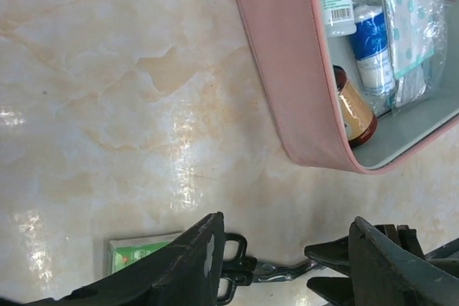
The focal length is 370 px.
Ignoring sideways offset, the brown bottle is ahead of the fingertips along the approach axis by 16.8 cm.
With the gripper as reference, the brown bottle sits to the right.
